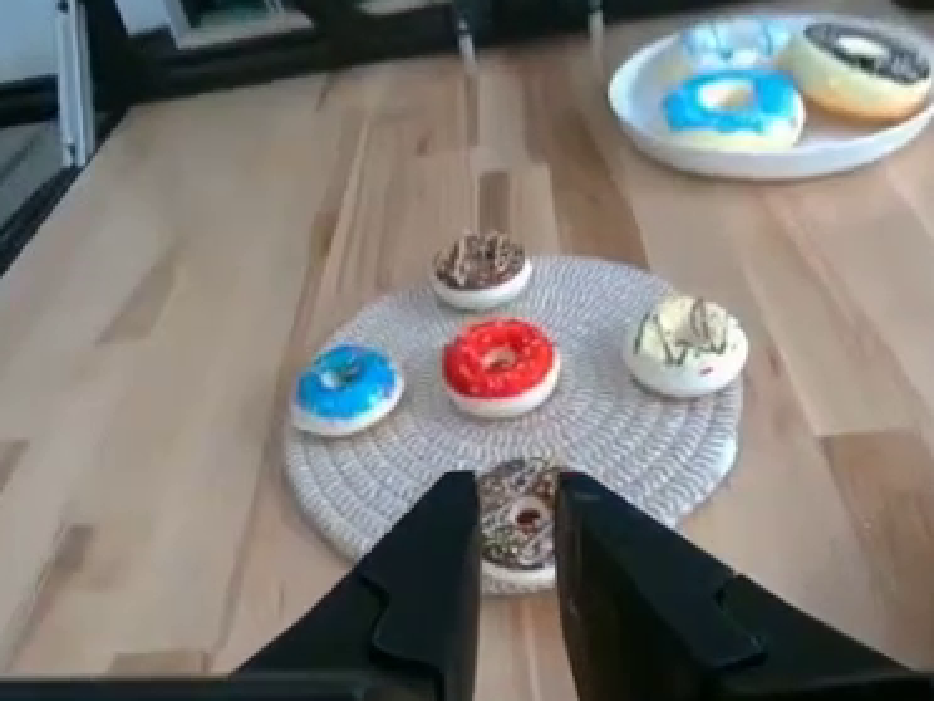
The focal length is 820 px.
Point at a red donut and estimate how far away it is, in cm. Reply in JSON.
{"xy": [500, 350], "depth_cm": 34.5}
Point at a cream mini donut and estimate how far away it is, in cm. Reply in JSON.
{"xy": [686, 347], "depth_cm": 32.0}
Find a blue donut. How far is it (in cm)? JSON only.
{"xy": [350, 375], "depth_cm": 34.8}
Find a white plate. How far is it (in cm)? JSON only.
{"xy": [842, 146], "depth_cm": 42.4}
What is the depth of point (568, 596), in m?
0.09
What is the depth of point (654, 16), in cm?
66.8
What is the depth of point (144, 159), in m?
0.63
